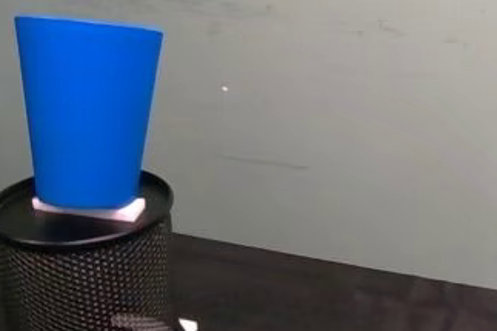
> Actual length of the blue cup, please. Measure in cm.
Roughly 8.0 cm.
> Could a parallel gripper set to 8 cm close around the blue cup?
Yes
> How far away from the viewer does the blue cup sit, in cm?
24.9 cm.
